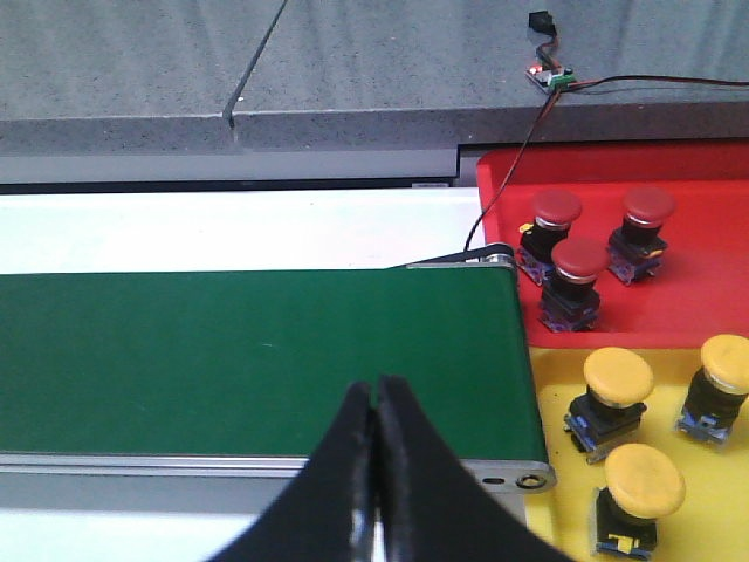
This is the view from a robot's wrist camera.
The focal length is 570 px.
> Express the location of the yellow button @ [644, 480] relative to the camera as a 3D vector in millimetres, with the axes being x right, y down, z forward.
(131, 105, 286)
